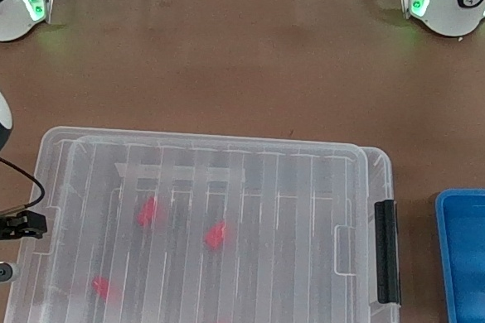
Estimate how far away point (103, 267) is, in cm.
90.4
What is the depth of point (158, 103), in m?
1.236
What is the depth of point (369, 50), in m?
1.278
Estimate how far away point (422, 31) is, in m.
1.295
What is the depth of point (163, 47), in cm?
128.5
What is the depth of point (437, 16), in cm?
124.8
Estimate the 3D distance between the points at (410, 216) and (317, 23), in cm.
51.9
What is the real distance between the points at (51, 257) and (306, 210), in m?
0.440
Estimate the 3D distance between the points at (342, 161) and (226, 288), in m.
0.308
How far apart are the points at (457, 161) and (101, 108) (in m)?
0.790
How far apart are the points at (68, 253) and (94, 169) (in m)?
0.157
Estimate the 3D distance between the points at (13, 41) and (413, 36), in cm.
94.8
